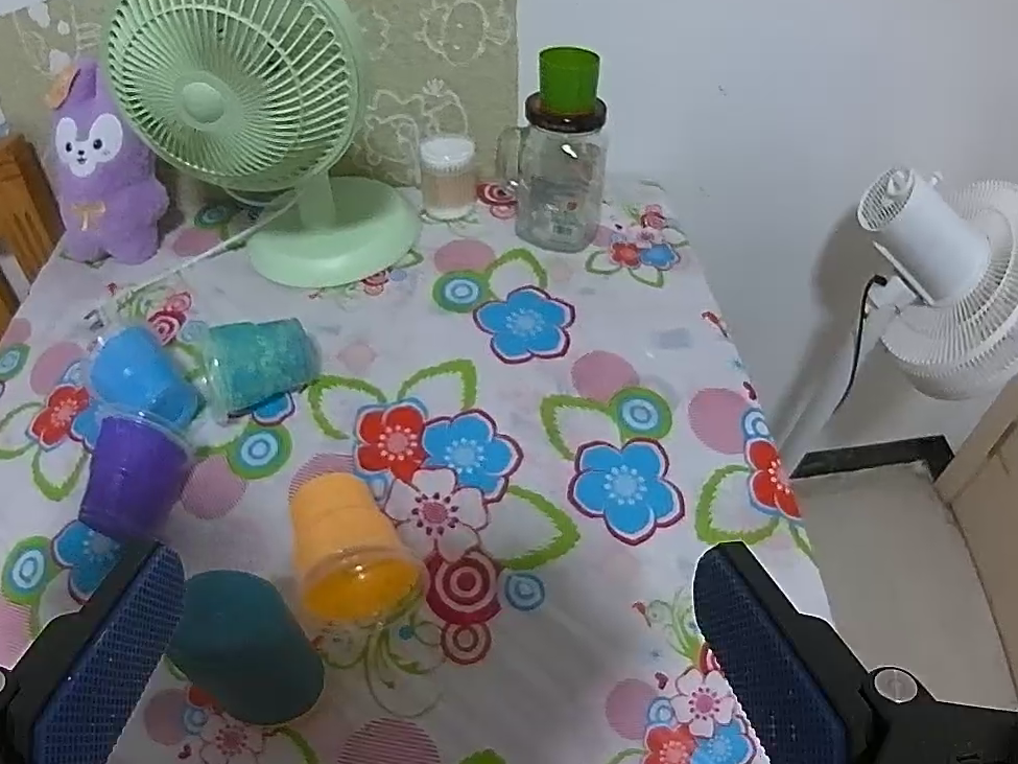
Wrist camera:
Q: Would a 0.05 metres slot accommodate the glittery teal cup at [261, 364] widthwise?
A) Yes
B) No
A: B
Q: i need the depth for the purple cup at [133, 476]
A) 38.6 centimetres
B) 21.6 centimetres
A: A
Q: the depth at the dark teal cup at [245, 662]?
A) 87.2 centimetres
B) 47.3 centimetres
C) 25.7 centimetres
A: C
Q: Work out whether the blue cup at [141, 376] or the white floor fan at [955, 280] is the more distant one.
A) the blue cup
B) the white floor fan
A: B
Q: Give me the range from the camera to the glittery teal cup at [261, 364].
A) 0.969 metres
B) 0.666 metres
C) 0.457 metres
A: C
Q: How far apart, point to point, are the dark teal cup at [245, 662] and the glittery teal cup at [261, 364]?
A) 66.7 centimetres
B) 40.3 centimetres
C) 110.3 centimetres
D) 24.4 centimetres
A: D
